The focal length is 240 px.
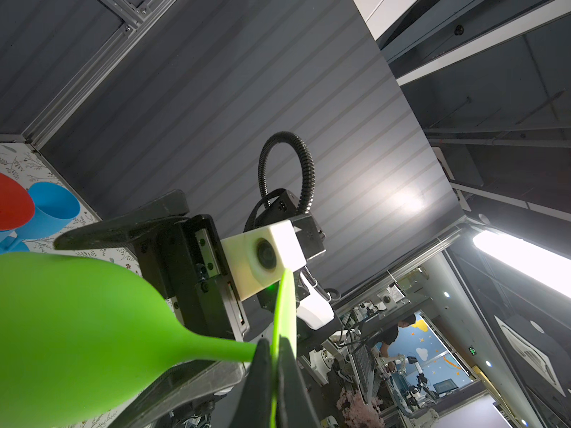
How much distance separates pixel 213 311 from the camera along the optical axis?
17.8cm

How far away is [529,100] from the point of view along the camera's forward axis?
250.8cm

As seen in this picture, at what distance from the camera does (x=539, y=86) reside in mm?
2364

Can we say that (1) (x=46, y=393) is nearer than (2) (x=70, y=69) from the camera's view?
Yes

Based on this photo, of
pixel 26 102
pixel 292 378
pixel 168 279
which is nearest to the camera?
pixel 292 378

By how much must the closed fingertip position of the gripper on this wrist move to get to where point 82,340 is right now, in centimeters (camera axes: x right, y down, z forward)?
(-7.8, -0.2, 0.1)

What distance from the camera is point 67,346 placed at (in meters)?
0.092

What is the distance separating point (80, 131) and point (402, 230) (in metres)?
1.056

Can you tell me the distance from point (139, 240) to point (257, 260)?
104 millimetres

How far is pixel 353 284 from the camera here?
869 mm

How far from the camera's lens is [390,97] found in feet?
2.313

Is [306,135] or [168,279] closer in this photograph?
[168,279]

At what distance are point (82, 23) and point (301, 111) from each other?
0.557 metres

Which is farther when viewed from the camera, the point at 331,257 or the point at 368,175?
the point at 331,257

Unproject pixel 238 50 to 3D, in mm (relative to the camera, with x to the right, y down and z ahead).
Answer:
(-132, -423, 659)

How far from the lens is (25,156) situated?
60.6cm

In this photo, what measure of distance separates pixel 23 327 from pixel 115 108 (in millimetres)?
788

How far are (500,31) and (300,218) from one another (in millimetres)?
2284

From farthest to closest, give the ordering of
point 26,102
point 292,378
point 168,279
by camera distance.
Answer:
point 26,102 → point 168,279 → point 292,378

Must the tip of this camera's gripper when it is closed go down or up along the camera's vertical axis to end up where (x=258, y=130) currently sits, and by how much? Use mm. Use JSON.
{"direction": "up", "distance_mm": 284}

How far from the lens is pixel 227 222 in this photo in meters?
0.786

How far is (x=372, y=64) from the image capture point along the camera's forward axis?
68.0 cm

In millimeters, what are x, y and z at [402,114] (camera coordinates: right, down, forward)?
(338, -270, 719)

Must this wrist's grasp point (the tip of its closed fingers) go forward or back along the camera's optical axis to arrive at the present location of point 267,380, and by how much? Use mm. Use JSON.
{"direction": "back", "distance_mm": 23}

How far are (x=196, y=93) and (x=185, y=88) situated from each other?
0.031m

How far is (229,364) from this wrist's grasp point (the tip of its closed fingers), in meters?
0.089

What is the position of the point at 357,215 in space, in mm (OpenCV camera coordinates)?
(234, 4, 799)
